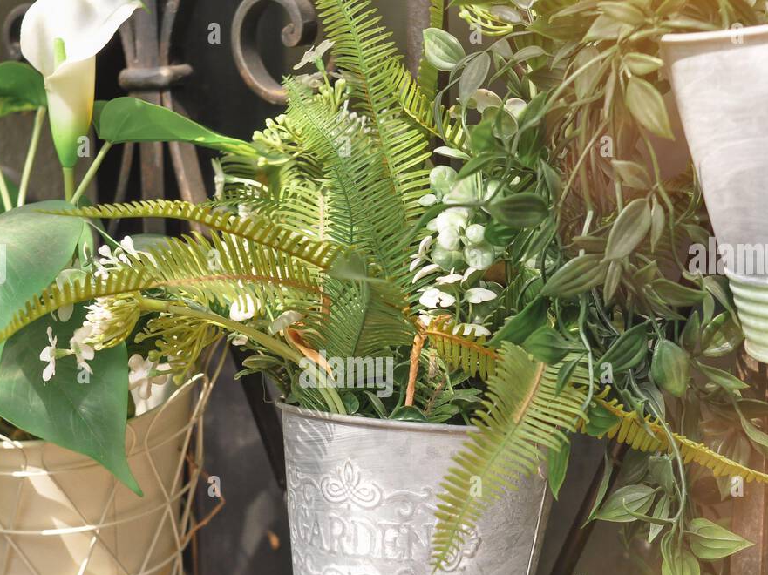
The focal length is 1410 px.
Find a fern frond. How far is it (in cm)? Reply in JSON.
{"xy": [182, 282], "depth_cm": 69.3}
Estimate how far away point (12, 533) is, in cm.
84.5
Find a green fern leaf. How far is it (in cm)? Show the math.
Position in the image: (220, 225)
Edges: (52, 211), (341, 252)
Size in pixels = √((341 − 52)² + (252 − 211)²) = 292 px
Physical size ≈ 14.0 cm
Distance from the camera = focal length × physical size ÷ size in pixels = 1410 × 14.0 ÷ 292 = 67.6 cm
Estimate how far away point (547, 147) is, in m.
0.71
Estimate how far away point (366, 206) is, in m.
0.70
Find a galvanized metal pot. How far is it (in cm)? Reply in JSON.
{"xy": [391, 573], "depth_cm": 71.7}
